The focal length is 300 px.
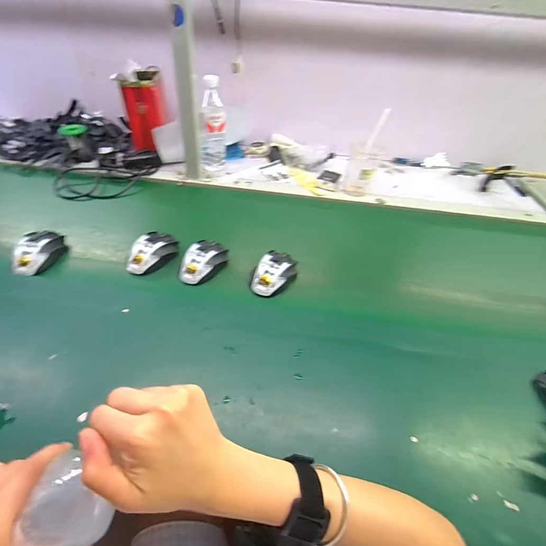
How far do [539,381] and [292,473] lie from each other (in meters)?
0.47

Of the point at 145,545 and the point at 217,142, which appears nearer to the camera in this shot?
the point at 145,545

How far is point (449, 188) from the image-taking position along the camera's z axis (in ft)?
3.11

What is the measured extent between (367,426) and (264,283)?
0.54m

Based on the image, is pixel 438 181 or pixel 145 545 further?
pixel 438 181

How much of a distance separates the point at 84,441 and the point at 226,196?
84.5 centimetres

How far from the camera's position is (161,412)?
19.4cm

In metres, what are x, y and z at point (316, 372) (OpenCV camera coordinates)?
(0.136, 0.314, 0.943)

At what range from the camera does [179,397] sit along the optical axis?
210 millimetres

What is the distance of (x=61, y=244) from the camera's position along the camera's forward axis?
22.95 inches

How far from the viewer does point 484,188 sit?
36.44 inches

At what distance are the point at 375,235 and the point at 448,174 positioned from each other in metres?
0.37

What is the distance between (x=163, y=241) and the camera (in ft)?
1.94

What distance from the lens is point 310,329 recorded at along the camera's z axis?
96.9 centimetres

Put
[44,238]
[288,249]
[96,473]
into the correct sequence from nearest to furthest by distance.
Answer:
[96,473]
[44,238]
[288,249]

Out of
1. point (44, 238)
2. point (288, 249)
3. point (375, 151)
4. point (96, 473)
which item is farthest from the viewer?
point (288, 249)

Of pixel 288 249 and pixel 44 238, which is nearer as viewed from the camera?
pixel 44 238

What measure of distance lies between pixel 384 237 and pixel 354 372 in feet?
1.29

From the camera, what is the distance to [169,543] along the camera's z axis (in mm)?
413

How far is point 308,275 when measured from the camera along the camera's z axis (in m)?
0.99

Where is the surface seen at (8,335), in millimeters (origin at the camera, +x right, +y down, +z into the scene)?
(-407, 96, 427)

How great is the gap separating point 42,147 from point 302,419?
0.99 m

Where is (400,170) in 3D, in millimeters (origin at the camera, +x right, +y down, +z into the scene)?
(399, -322, 995)
